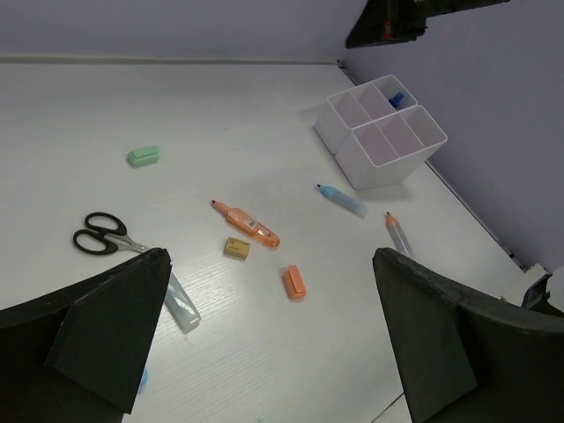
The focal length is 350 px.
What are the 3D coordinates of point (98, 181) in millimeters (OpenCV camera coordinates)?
(-251, -46, 462)

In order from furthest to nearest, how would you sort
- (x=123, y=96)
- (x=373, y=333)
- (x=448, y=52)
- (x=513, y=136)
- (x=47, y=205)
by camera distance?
1. (x=448, y=52)
2. (x=513, y=136)
3. (x=123, y=96)
4. (x=373, y=333)
5. (x=47, y=205)

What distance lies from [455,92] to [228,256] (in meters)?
0.658

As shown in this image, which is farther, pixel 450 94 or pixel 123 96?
pixel 450 94

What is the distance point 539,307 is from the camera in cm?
46.0

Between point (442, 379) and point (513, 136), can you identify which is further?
point (513, 136)

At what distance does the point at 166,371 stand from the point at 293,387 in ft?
0.474

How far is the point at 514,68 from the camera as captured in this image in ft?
2.248

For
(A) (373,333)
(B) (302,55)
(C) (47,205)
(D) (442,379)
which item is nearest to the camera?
(D) (442,379)

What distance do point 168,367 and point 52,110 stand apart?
40.9 centimetres

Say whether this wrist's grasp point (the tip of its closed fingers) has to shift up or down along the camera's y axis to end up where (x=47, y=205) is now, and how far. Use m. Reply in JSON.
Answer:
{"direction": "up", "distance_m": 0.029}

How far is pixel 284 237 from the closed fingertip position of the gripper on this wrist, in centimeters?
37.8

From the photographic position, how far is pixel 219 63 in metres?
0.754

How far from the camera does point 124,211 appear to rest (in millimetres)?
452

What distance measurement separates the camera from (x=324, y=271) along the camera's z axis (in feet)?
1.702

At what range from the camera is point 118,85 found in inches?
22.96

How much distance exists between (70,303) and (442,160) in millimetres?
898

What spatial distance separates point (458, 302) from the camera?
0.084 metres

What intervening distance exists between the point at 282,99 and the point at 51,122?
0.436 meters

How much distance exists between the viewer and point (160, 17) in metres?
0.633

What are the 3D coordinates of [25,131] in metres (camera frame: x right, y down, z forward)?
(-0.353, -0.115, 0.465)

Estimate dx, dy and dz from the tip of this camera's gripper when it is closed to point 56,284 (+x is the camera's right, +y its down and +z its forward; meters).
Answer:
(-0.241, 0.057, 0.221)

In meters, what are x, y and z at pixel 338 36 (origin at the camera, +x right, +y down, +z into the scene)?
(0.146, -0.483, 0.919)

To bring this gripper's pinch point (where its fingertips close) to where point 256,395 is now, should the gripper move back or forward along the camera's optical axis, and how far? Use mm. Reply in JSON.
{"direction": "forward", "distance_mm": 232}

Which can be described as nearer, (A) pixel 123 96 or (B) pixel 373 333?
(B) pixel 373 333

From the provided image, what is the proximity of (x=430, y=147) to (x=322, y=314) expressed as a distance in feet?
1.216

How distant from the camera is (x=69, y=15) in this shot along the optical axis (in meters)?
0.554
